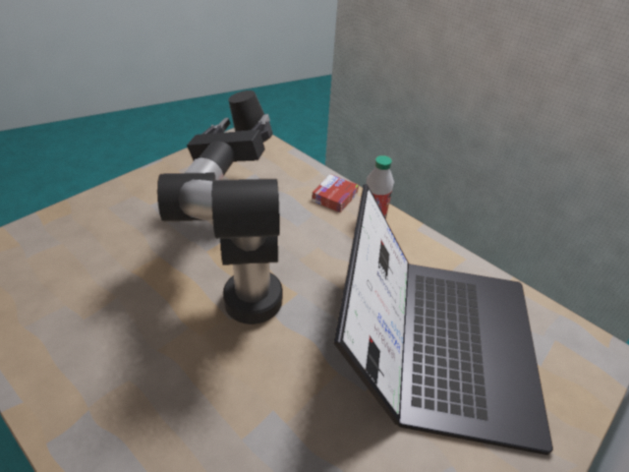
How far away from the viewer does the box at (335, 193) sit?

40.1 in

How much distance separates the camera from the laptop at (439, 343)?

30.0 in

Which has more distance from the camera: the spot at (471, 239) or the spot at (429, 265)?

the spot at (471, 239)

Tell me the distance between the camera and the spot at (400, 352).

28.8 in

What's the depth of the spot at (368, 98) in this frame?

54.7 in

Could you estimate how much farther the spot at (361, 118) is from the camera than the spot at (354, 278)?

31.6 in

Say whether the spot at (477, 97) is located less than 30 in from the camera that shot this.

no

